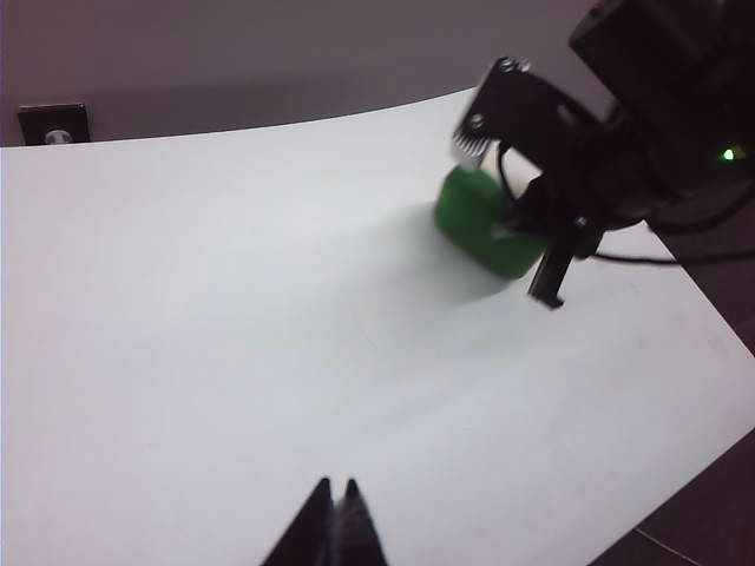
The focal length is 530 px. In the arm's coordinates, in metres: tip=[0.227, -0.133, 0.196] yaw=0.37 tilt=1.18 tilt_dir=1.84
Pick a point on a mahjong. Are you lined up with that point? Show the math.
Mahjong: pixel (478, 217)
Where the gripper would land if lowered straight down: below the image
Error right in the image ≈ 0.131 m
Error up in the image ≈ 0.282 m
Image right, in the arm's axes = (cos(yaw), sin(yaw)) = (cos(0.37), sin(0.37)) = (0.932, 0.362)
Image up, in the arm's axes = (-sin(yaw), cos(yaw)) = (-0.362, 0.932)
Move = error right × image right + error up × image up = 0.131 × (0.932, 0.362) + 0.282 × (-0.362, 0.932) = (0.020, 0.310) m
Target = tip + move = (0.227, -0.133) + (0.020, 0.310) = (0.247, 0.177) m
Distance to move = √(0.020² + 0.310²) = 0.311 m
Lined up (within 0.02 m)? 0.311 ≥ 0.02, so no
